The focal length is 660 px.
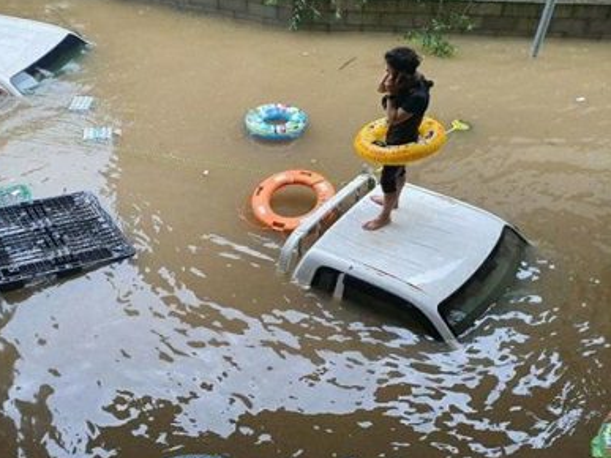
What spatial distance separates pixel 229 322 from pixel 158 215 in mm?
1694

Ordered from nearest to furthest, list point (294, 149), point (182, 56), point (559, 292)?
point (559, 292) < point (294, 149) < point (182, 56)

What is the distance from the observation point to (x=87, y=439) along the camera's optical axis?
16.6 ft

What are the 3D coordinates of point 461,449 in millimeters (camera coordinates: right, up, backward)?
(1203, -1705, -5187)

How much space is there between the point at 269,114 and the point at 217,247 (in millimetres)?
2342

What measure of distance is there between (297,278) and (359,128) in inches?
117

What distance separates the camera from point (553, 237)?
686cm

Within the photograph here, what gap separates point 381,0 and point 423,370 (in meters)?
6.38

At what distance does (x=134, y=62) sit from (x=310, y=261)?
17.1 ft

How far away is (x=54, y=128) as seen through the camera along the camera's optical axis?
8.12 m

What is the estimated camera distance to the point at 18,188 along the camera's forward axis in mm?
7185

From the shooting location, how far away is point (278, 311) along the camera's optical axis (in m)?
6.07

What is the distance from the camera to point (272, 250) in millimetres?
6635

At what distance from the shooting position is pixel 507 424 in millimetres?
5336

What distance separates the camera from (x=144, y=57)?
31.4ft

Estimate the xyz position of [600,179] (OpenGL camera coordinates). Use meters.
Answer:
(3.31, 0.56, -7.66)

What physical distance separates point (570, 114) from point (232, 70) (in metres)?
4.55

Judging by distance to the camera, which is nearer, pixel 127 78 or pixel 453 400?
pixel 453 400

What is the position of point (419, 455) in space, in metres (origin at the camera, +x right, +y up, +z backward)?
(0.87, -1.75, -5.14)

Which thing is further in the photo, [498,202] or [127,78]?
[127,78]

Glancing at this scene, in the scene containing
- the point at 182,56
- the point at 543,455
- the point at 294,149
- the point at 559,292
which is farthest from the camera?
the point at 182,56

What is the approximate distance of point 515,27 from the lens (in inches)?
401

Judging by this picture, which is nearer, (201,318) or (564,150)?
(201,318)
